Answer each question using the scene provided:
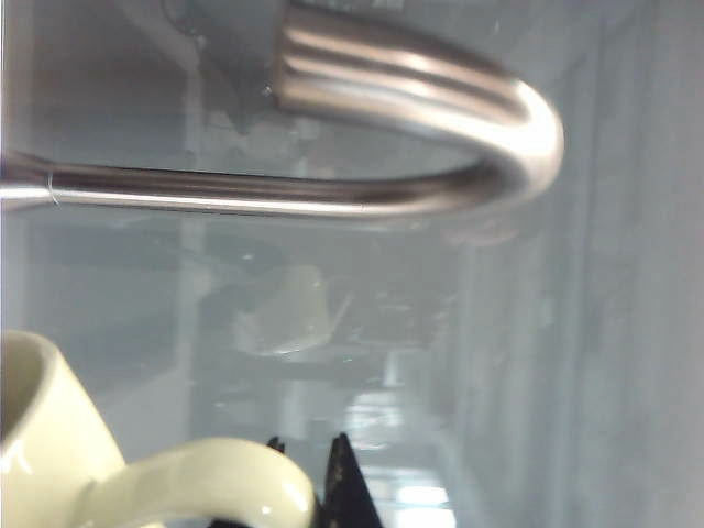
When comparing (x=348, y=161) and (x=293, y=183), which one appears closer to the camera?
(x=293, y=183)

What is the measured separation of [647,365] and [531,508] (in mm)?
142

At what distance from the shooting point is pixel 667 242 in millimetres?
375

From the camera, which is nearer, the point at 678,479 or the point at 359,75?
the point at 359,75

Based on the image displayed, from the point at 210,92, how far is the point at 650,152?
12.79 inches

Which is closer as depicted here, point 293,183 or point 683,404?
point 293,183

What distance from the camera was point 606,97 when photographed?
0.368 metres

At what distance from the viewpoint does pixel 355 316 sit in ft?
1.232

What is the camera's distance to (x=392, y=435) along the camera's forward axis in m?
0.386

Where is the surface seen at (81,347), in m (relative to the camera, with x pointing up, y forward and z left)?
(-0.062, 0.371, 0.204)

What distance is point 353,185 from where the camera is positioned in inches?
11.48

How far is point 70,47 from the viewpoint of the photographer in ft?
1.182

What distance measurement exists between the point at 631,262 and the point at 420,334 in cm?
16.7

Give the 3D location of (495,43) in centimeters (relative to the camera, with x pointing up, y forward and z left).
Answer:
(15.8, 36.3, -9.9)

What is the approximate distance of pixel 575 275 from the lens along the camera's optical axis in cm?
37.6

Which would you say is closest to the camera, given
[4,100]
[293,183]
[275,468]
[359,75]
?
[275,468]

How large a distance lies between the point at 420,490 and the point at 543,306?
171mm

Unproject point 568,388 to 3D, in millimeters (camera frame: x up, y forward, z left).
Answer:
(-97, 384, -160)

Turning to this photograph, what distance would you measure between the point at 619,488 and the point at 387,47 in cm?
40.7

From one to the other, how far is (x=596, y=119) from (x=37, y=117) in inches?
15.99

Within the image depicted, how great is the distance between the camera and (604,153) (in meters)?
0.370

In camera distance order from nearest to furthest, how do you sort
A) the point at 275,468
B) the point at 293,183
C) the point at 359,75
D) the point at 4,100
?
the point at 275,468, the point at 359,75, the point at 293,183, the point at 4,100

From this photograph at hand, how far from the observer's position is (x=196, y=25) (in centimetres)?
36.2
